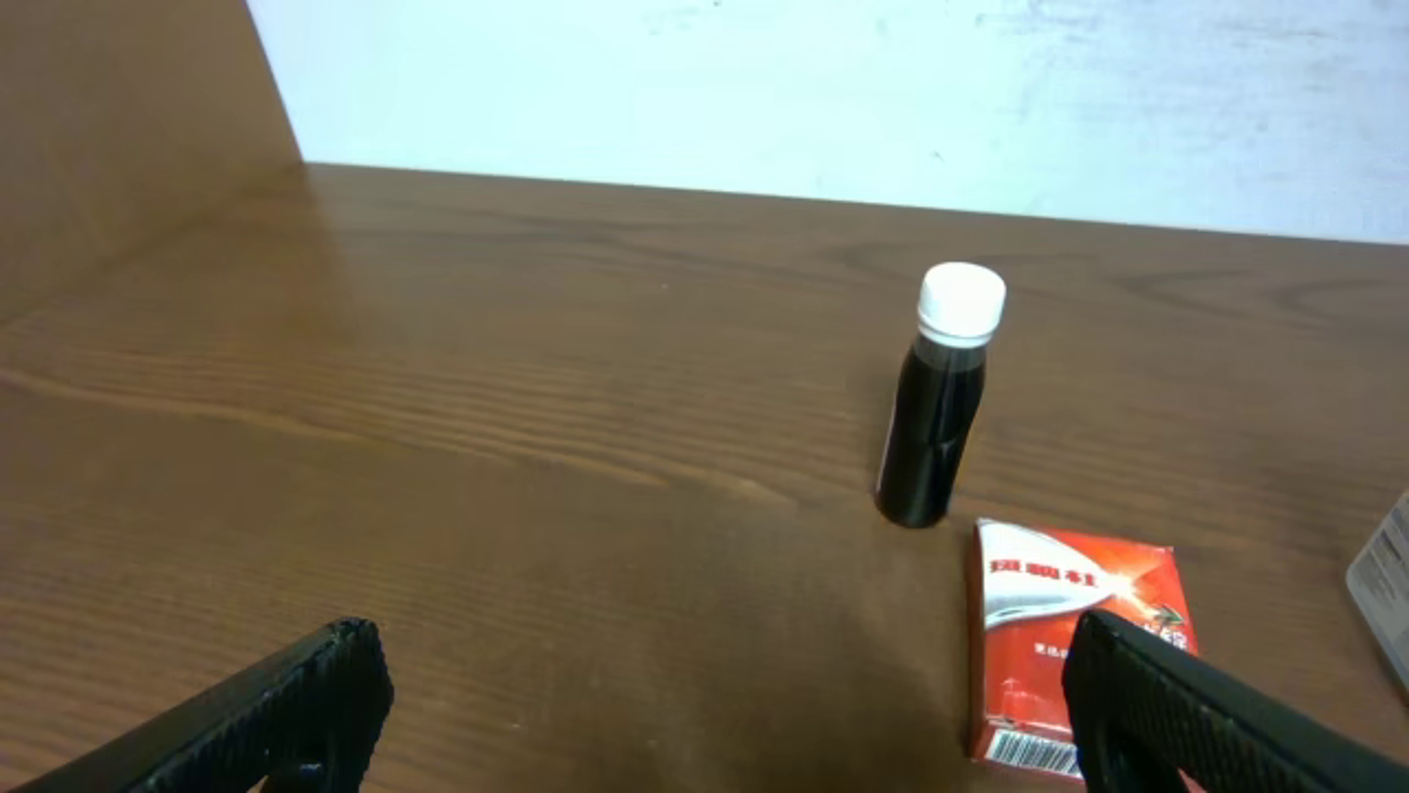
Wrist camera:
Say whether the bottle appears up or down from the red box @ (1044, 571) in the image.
up
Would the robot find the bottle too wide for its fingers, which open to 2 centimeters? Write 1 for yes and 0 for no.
1
